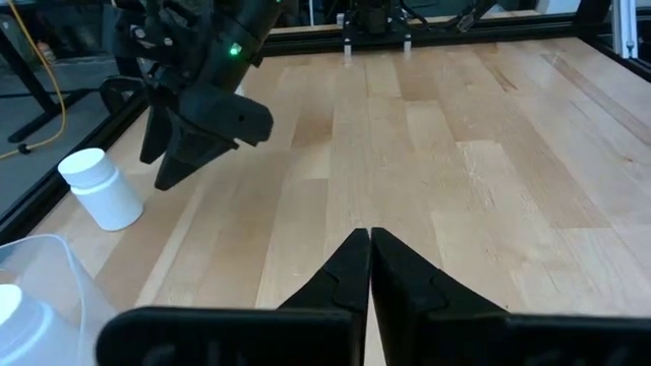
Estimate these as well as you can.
> What's your best estimate of how long the bottle at (109, 199) is?
~3.0 inches.
> the bottle at (109, 199), width
~1.6 inches.
> How far is the white cap at (86, 168) from where the picture was taken?
~10.6 inches.
> Give the 3D distance separating the white cap at (86, 168) and the bottle at (109, 199).
~1.3 inches.
